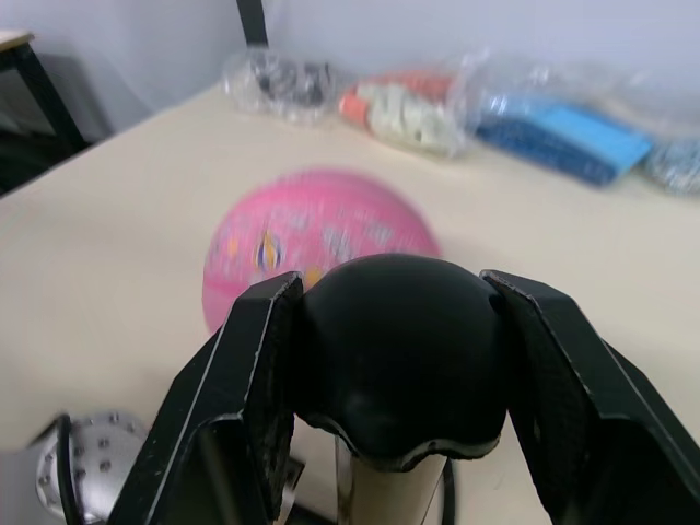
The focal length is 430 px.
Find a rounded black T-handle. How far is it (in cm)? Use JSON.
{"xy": [401, 338], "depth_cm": 7.3}
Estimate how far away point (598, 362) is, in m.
0.06
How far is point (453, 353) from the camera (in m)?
0.07
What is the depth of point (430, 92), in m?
0.63
